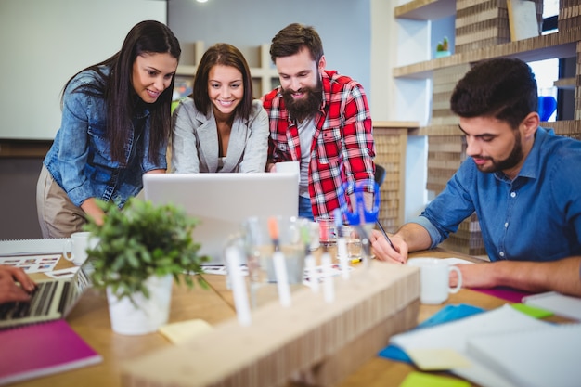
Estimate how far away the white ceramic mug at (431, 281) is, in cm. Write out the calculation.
Edge pixels: (408, 260), (461, 287)
True size ~ 12.3 cm
Apparent size = sqrt((461 - 408)**2 + (287 - 260)**2) = 59 px
Focal length ~ 520 px
Depth = focal length * true size / apparent size = 520 * 12.3 / 59 = 108.4 cm
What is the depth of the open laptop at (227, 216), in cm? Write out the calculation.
Edge pixels: (144, 199), (298, 199)
True size ~ 39.3 cm
Apparent size = 298 - 144 = 154 px
Depth = focal length * true size / apparent size = 520 * 39.3 / 154 = 132.7 cm
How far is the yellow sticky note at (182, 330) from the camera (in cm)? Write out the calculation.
Edge pixels: (163, 335), (211, 325)
True size ~ 9.0 cm
Apparent size = sqrt((211 - 163)**2 + (335 - 325)**2) = 49 px
Depth = focal length * true size / apparent size = 520 * 9.0 / 49 = 95.5 cm
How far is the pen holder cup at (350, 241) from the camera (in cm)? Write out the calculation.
Edge pixels: (348, 225), (357, 261)
True size ~ 10.6 cm
Apparent size = sqrt((357 - 348)**2 + (261 - 225)**2) = 37 px
Depth = focal length * true size / apparent size = 520 * 10.6 / 37 = 149.0 cm
